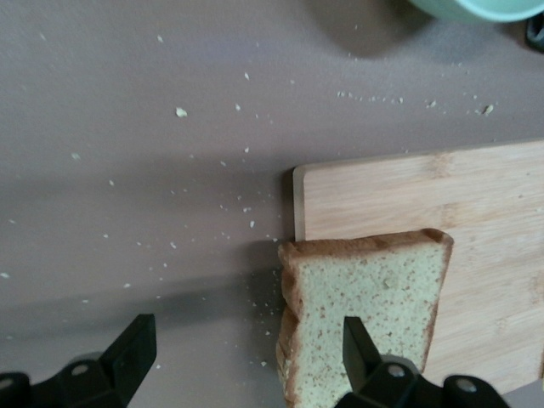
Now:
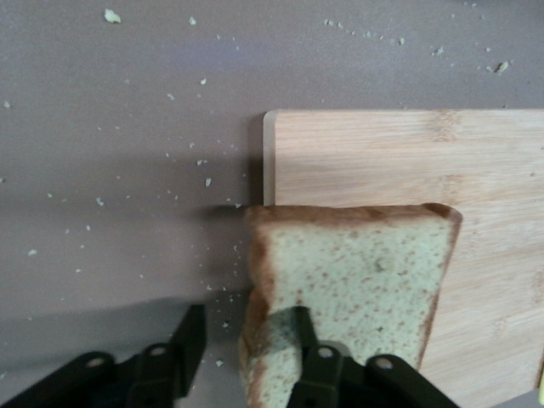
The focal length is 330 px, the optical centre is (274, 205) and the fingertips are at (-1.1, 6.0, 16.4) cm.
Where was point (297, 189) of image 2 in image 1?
[322, 227]
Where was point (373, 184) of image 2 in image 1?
[382, 217]
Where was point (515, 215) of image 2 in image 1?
[507, 231]
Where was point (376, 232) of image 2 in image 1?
[381, 258]
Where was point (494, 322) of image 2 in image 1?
[495, 322]
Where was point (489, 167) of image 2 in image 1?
[480, 194]
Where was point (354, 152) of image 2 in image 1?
[366, 194]
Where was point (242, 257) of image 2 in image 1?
[279, 279]
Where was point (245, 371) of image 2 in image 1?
[282, 370]
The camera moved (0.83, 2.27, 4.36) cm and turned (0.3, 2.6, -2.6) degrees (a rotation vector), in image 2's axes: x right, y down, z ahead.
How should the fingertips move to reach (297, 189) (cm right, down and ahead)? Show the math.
Match in image 1: (322, 227)
Lens distortion: small
Corrected for the turn = (322, 227) rotated by (-0.3, -2.6, 2.6) degrees = (306, 230)
Parallax in y = 230 - 189 = 41 px
Pixels from centre = 230 - 205 = 25 px
Depth = (focal length * move down - pixels from centre * move ahead) / parallax = (330 * 2.27 - 25 * 4.36) / 41 = (749.1 - 109) / 41 = 640.1 / 41 = 15.6 cm
Right of the camera = (x - centre x) * depth / focal length = (297 - 274) * 15.6 / 330 = 1.1 cm
Down from the camera = (y - centre y) * depth / focal length = (189 - 205) * 15.6 / 330 = -0.8 cm
Offset = (right, down, depth) - fingertips = (1.1, -0.8, 15.6) - (-1.1, 6.0, 16.4) = (2.2, -6.8, -0.8) cm
If I closed now, would that point be between the fingertips? no
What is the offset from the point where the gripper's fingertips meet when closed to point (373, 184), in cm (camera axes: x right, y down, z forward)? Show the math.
Match in image 1: (382, 217)
Lens distortion: small
Corrected for the turn = (382, 217) rotated by (-0.3, -2.6, 2.6) degrees = (365, 223)
Parallax in y = 223 - 184 = 39 px
Pixels from centre = 223 - 205 = 18 px
Depth = (focal length * move down - pixels from centre * move ahead) / parallax = (330 * 2.27 - 18 * 4.36) / 39 = (749.1 - 78.48) / 39 = 670.62 / 39 = 17.2 cm
Right of the camera = (x - centre x) * depth / focal length = (373 - 274) * 17.2 / 330 = 5.2 cm
Down from the camera = (y - centre y) * depth / focal length = (184 - 205) * 17.2 / 330 = -1.1 cm
Offset = (right, down, depth) - fingertips = (5.2, -1.1, 17.2) - (-1.1, 6.0, 16.4) = (6.3, -7.1, 0.8) cm
If I closed now, would that point be between the fingertips? no
